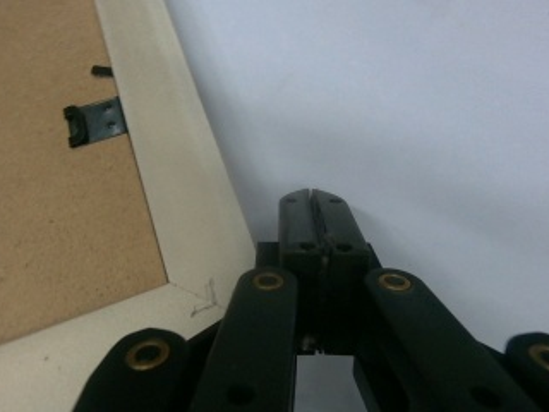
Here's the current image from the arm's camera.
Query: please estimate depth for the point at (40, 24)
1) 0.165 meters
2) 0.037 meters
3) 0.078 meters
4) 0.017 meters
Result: 1)
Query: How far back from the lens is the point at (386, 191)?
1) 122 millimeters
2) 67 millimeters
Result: 1)
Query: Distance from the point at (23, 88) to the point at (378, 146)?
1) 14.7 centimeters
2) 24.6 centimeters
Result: 1)
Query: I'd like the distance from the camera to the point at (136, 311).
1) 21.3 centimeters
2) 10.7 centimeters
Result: 2)
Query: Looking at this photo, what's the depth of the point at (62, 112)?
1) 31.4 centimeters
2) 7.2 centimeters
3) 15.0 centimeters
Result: 3)
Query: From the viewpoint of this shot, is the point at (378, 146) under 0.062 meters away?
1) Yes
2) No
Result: 2)
